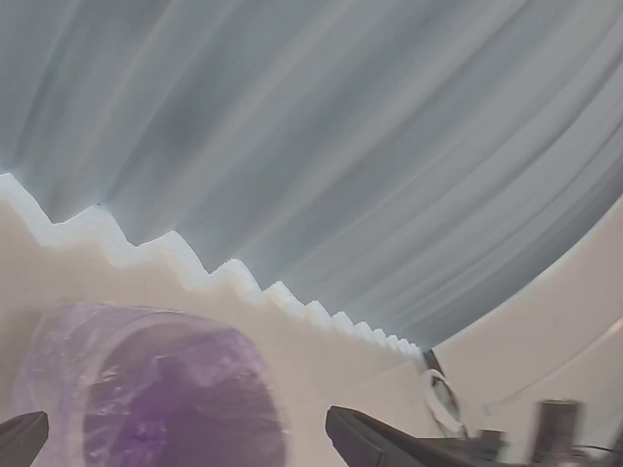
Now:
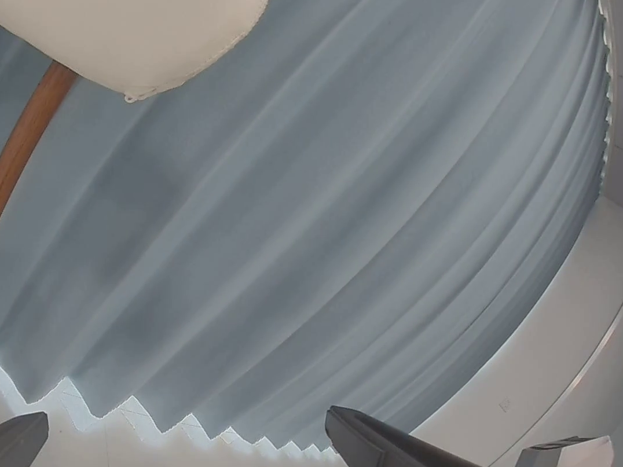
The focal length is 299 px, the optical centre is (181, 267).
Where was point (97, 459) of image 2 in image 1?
[132, 294]
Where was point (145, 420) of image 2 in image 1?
[187, 259]
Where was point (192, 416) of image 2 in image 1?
[238, 262]
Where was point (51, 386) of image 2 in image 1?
[80, 206]
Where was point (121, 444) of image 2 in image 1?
[161, 282]
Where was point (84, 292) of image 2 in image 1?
[111, 55]
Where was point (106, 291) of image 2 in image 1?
[138, 44]
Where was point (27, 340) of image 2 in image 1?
[48, 142]
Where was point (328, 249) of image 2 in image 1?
[404, 42]
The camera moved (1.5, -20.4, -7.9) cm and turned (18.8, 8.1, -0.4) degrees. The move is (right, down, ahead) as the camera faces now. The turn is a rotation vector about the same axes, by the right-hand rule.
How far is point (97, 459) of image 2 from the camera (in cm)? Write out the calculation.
Match in image 1: (132, 294)
Lens distortion: too large to triangulate
Estimated depth ≈ 61.0 cm
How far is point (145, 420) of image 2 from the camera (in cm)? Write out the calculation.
Match in image 1: (187, 259)
Lens distortion: too large to triangulate
Estimated depth ≈ 80.2 cm
